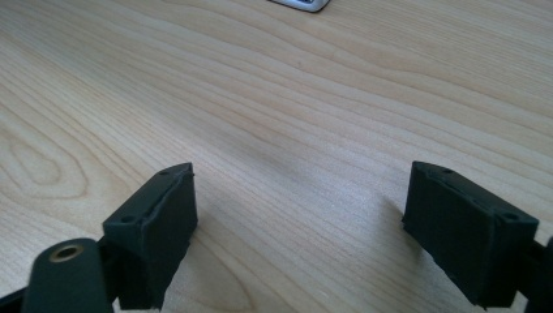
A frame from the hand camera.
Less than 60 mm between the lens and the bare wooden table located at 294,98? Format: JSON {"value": false}
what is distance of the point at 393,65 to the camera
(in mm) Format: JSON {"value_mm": 147}
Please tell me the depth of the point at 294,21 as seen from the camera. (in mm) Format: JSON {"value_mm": 165}
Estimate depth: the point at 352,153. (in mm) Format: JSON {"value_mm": 122}
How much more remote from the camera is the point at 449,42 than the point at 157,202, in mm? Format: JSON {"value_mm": 89}
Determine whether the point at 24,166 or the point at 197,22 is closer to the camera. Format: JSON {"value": "point at 24,166"}
